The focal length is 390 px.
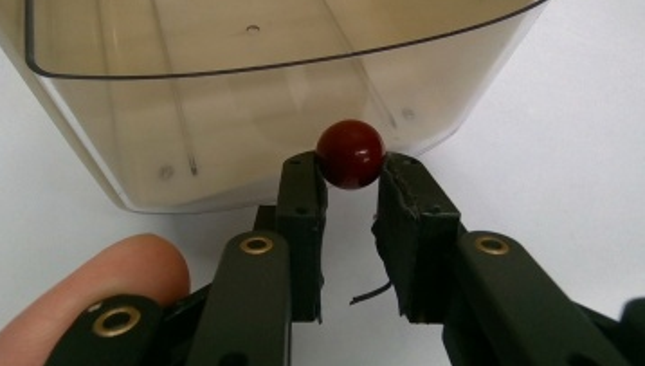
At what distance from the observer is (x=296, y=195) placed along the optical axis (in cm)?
8.4

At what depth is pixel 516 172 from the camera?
0.17 metres

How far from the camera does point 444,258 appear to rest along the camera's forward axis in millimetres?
79

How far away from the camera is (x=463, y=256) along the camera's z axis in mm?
72

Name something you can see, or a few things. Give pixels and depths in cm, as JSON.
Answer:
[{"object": "red knob", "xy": [352, 154], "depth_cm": 9.7}]

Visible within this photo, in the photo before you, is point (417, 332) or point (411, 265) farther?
point (417, 332)

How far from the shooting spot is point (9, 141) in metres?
0.15

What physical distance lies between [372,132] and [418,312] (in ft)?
0.15

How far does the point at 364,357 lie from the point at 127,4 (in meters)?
0.20

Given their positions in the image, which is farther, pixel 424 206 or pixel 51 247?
pixel 51 247

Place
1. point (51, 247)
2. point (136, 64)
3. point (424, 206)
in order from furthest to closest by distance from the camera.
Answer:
point (136, 64), point (51, 247), point (424, 206)

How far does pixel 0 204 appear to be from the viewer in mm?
136

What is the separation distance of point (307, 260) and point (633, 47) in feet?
0.86

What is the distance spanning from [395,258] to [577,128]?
0.16 metres

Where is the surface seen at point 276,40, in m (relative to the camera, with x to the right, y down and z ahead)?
(-0.024, -0.073, 0.198)

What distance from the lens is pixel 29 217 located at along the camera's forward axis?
0.14 m

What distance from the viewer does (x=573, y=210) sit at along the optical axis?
16.9cm

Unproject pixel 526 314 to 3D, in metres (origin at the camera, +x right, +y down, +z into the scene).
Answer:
(0.029, 0.019, 0.057)
